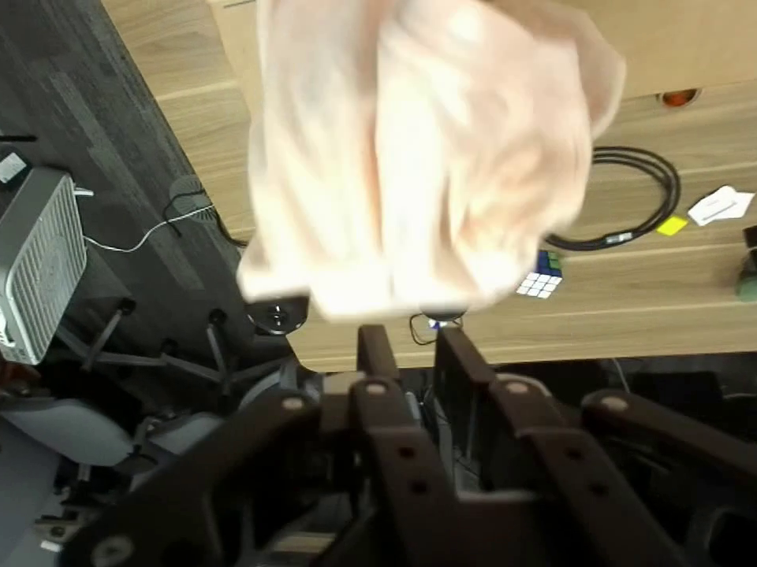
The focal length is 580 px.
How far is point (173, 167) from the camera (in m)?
1.976
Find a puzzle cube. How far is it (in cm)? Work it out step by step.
Pixel: (542, 280)
Opposite edges: (532, 296), (557, 254)
Size in pixels = sqrt((557 - 532)**2 + (296 - 254)**2) = 49 px
Real size ~ 8.4 cm
Distance from the camera = focal length * real size / size in pixels = 580 * 8.4 / 49 = 99.4 cm
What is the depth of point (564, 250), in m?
0.999
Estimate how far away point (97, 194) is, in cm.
213.2
